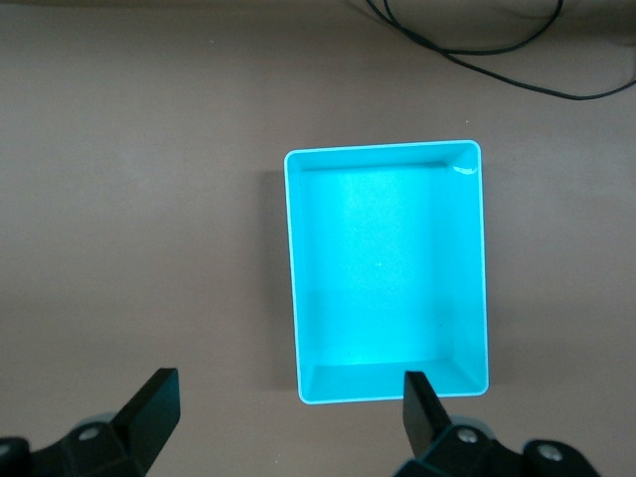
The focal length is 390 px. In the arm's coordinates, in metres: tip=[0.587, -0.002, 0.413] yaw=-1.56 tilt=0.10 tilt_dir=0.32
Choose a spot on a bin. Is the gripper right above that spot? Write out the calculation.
Bin: pixel (387, 277)
Going straight down, the gripper lands at: (319, 274)
Error right in the picture ≈ 0.100 m
Error up in the picture ≈ -0.006 m
Picture right, in the arm's axes = (cos(yaw), sin(yaw)) = (cos(-1.56), sin(-1.56)) = (0.011, -1.000)
Picture up, in the arm's axes = (-sin(yaw), cos(yaw)) = (1.000, 0.011)
Move = error right · picture right + error up · picture up = 0.100 · (0.011, -1.000) + (-0.006) · (1.000, 0.011) = (-0.005, -0.100) m
New position = tip + move = (0.587, -0.002) + (-0.005, -0.100) = (0.582, -0.102) m
Length of the move = √((-0.005)² + (-0.100)²) = 0.100 m
Lined up (within 0.02 m)? 0.100 ≥ 0.02, so no
